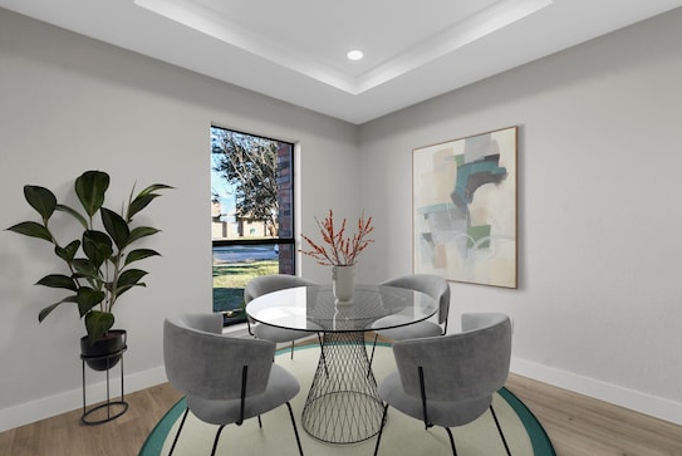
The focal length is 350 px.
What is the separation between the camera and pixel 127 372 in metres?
2.76

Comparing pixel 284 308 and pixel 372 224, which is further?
pixel 372 224

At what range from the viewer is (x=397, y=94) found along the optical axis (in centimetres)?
356

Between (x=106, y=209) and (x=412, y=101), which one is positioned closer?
(x=106, y=209)

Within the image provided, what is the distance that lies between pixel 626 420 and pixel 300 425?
211 cm

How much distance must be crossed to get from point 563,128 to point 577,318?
1470 millimetres

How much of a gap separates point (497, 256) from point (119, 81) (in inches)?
133

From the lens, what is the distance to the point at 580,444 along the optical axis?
6.47ft

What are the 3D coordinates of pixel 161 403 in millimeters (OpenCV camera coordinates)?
(-1277, 1258, 2563)

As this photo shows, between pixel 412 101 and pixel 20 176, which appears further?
pixel 412 101

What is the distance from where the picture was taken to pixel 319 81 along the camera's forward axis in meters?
3.29

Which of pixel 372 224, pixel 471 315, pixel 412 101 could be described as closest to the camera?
pixel 471 315

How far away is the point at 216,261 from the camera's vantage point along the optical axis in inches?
137

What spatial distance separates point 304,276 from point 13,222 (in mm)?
2420

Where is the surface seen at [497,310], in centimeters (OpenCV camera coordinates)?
(142, 75, 312)

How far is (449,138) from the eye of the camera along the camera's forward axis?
138 inches

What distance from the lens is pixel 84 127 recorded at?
103 inches

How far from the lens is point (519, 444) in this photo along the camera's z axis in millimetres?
1964

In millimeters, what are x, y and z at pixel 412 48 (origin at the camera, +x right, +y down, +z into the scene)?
(615, -1524, 3018)

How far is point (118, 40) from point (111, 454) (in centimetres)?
273

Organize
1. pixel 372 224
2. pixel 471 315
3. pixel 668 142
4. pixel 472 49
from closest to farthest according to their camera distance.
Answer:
pixel 471 315
pixel 668 142
pixel 472 49
pixel 372 224

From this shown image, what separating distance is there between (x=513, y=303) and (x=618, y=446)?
122cm

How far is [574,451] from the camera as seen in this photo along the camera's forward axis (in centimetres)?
190
